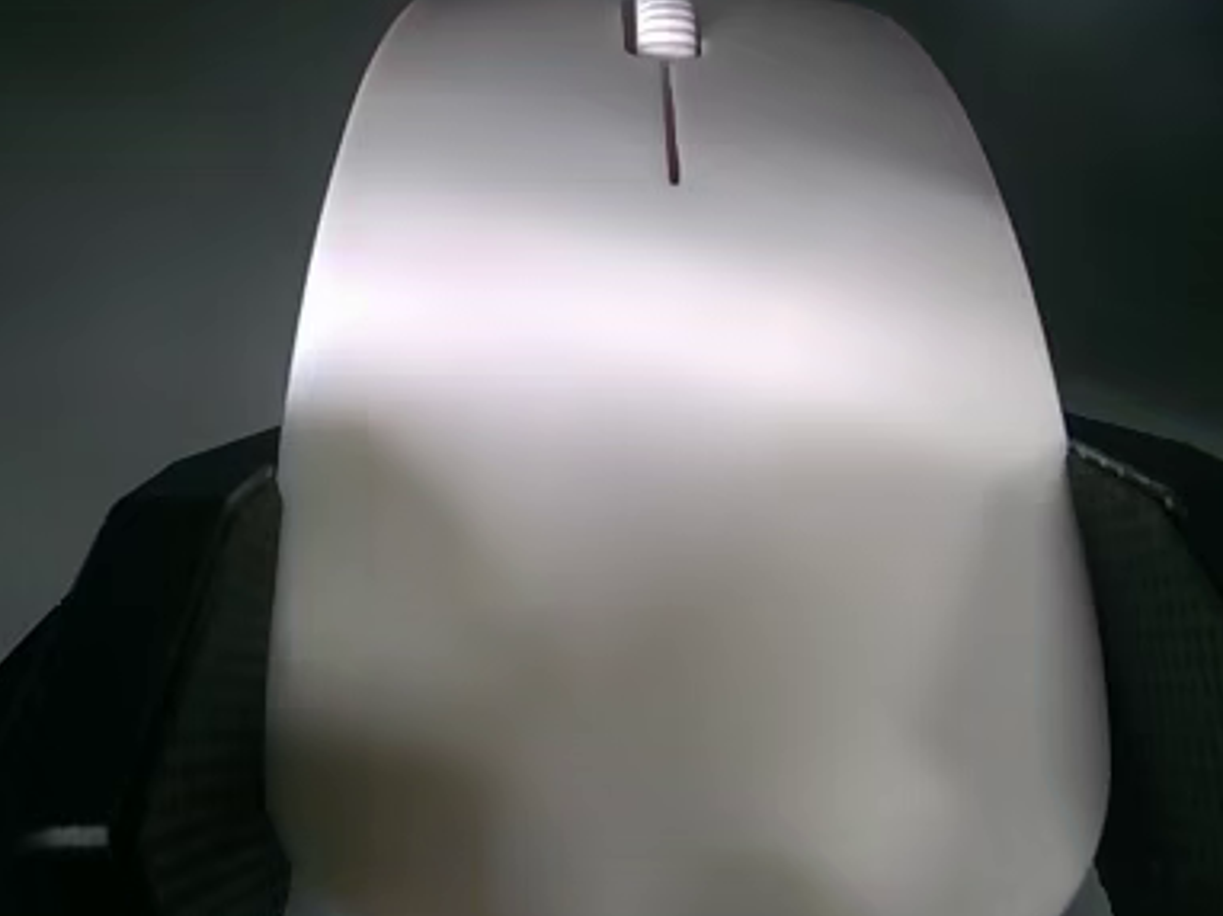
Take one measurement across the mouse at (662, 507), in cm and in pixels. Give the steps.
Real size ≈ 5.3 cm
Edges: (283, 507), (1067, 507)
Size in the image = 1067 - 283 = 784 px
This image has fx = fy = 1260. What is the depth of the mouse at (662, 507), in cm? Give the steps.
Distance from the camera = focal length · real size / size in the image = 1260 · 5.3 / 784 = 8.5 cm
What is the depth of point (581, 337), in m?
0.086
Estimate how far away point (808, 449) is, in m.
0.082
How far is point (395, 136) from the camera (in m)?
0.103
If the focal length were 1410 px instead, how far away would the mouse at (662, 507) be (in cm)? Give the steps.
Distance from the camera = focal length · real size / size in the image = 1410 · 5.3 / 784 = 9.5 cm
